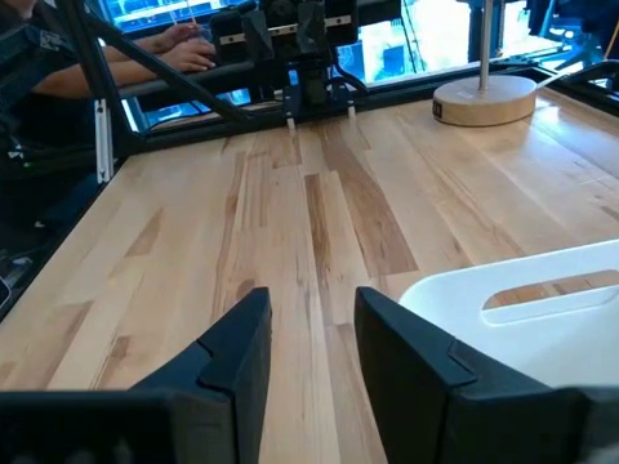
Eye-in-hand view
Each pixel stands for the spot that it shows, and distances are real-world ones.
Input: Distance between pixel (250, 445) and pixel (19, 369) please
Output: 35.7 cm
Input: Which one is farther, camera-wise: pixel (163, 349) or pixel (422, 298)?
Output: Pixel (163, 349)
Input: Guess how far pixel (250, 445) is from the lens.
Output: 7.0 cm
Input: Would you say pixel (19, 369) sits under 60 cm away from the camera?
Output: Yes
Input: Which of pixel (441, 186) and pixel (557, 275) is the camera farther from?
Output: Pixel (441, 186)
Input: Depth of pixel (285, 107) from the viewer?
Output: 72.5 cm
